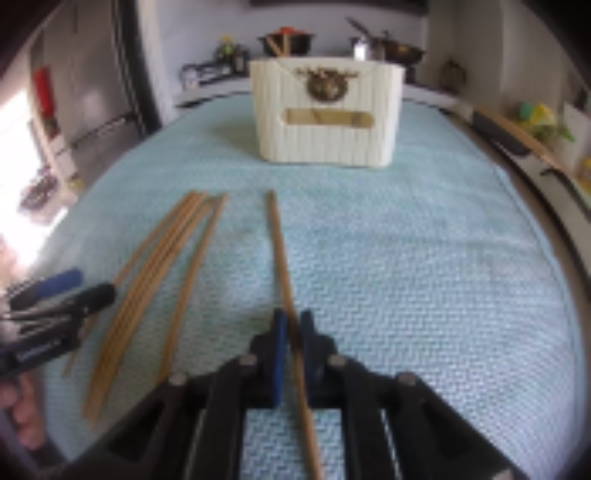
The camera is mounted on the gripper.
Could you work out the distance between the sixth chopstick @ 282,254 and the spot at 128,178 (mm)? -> roughly 318 mm
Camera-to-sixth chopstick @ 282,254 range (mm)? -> roughly 159 mm
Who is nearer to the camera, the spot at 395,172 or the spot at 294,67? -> the spot at 294,67
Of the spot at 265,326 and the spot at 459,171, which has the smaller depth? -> the spot at 265,326
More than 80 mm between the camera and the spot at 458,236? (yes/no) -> yes
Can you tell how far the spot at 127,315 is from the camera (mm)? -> roughly 130 mm
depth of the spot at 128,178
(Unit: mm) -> roughly 287 mm
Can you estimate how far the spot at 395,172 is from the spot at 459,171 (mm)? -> roughly 120 mm
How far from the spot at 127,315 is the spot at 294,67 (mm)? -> roughly 253 mm
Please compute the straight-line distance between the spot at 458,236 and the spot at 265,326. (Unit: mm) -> roughly 181 mm
